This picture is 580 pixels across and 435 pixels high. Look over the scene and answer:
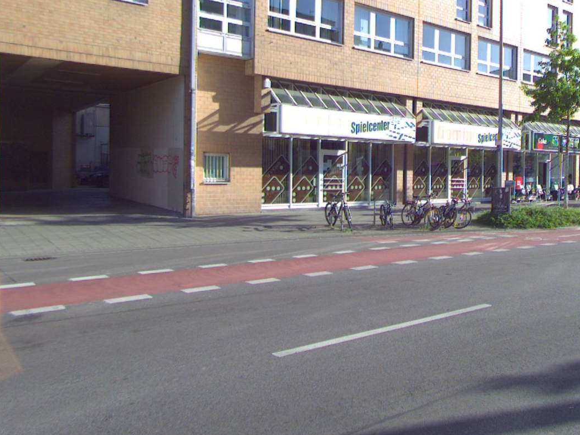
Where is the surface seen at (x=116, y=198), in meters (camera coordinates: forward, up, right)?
(22.49, 0.74, -6.66)

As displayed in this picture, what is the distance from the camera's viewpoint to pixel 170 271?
9205mm

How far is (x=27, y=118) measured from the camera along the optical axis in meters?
30.5

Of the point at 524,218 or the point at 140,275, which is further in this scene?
the point at 524,218

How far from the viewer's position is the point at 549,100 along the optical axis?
63.3 feet

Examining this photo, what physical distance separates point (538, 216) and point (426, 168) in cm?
790

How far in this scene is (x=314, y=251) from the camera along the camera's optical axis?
452 inches

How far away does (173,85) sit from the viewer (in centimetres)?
1855

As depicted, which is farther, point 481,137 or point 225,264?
point 481,137

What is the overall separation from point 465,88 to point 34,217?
18326mm

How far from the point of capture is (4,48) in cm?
1500

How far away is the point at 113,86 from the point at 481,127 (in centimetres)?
1599

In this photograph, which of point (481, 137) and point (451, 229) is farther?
point (481, 137)

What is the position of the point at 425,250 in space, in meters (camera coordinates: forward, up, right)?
(11.38, -0.67, 2.86)

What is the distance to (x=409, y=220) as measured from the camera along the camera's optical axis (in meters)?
18.1

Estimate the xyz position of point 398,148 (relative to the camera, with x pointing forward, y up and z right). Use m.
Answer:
(23.66, 2.89, 4.77)

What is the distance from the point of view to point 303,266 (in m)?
9.48

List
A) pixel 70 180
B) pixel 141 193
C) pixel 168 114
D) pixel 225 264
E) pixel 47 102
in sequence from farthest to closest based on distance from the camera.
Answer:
pixel 70 180 → pixel 47 102 → pixel 141 193 → pixel 168 114 → pixel 225 264

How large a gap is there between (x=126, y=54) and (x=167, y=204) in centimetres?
496

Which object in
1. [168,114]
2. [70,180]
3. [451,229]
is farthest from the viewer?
[70,180]

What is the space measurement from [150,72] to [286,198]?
21.5ft

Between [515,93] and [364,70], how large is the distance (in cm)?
1030

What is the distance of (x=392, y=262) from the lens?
9.76 metres
